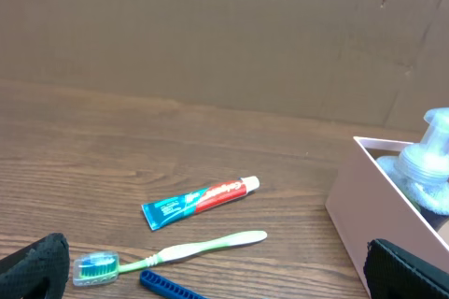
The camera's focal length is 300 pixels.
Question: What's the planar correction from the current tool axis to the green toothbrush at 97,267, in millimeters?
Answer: 101mm to the left, 130mm down.

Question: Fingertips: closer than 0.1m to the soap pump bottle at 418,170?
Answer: No.

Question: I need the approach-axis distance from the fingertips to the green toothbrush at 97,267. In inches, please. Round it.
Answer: Around 4in.

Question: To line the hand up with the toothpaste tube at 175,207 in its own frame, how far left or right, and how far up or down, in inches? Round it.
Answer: 2in to the left, 5in down.

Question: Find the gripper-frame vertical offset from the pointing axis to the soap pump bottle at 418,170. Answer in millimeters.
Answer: 70mm down.

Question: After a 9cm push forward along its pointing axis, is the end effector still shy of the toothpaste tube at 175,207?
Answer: Yes.

